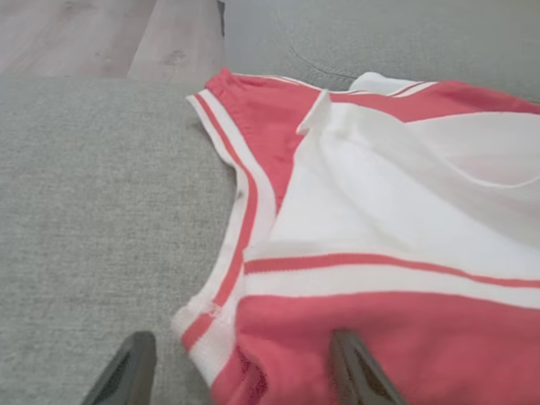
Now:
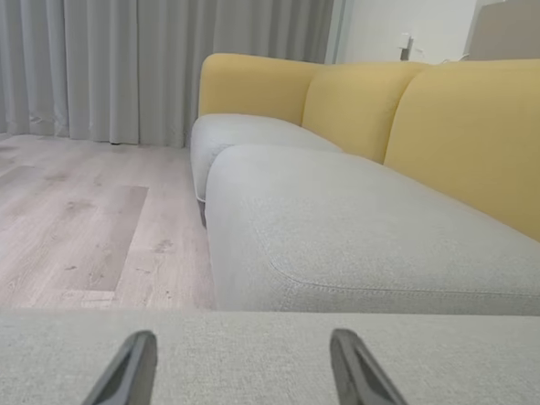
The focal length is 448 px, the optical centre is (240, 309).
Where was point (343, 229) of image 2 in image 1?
[392, 9]
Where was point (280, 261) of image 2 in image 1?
[303, 45]
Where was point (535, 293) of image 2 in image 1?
out of view
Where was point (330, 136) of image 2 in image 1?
out of view
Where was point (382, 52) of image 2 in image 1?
out of view
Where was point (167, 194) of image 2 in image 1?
out of view
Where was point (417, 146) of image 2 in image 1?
out of view
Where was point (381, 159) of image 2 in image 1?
out of view
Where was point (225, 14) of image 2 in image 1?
out of view
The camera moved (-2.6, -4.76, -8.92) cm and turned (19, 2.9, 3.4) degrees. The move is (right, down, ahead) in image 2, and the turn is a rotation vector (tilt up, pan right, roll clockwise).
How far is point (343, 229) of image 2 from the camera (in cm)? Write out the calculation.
Match in image 1: (392, 9)
Lens distortion: too large to triangulate
Estimated depth ≈ 69.3 cm
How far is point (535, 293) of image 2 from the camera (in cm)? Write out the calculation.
Match in image 1: out of view, so can't triangulate
Estimated depth ≈ 61.6 cm
